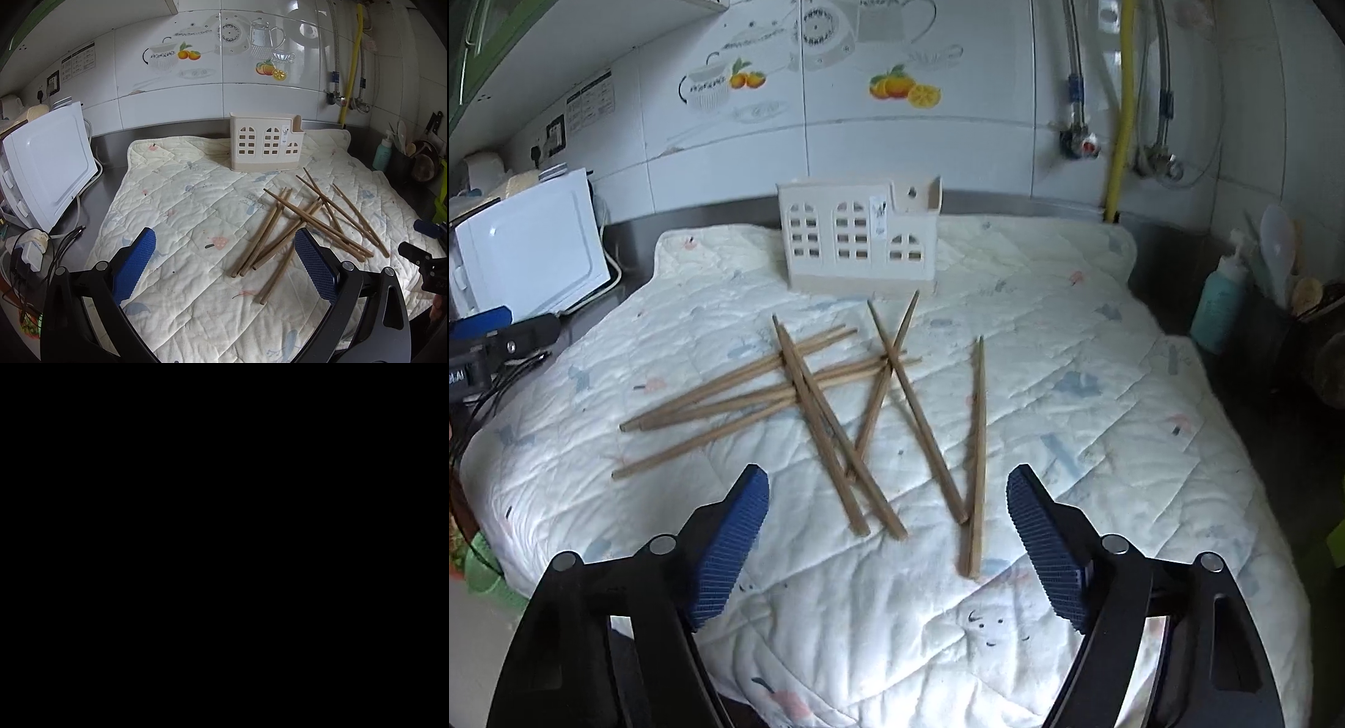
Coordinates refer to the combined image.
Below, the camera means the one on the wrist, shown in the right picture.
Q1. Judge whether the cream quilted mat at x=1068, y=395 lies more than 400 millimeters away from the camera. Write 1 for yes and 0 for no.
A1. 0

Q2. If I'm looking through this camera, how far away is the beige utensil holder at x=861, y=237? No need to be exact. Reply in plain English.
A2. About 415 millimeters from the camera.

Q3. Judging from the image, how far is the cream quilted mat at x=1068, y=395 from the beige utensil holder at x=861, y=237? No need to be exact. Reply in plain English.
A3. Roughly 281 millimeters in a straight line.

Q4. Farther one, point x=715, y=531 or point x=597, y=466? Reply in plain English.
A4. Point x=597, y=466 is farther.

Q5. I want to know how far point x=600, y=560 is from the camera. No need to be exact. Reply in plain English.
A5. About 154 millimeters from the camera.

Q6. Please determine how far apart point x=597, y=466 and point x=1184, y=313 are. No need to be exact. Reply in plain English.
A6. About 738 millimeters, straight-line.

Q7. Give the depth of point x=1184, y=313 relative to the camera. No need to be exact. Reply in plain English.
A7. I'd say 456 millimeters.

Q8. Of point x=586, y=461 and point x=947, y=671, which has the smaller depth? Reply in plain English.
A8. Point x=947, y=671 is closer to the camera.

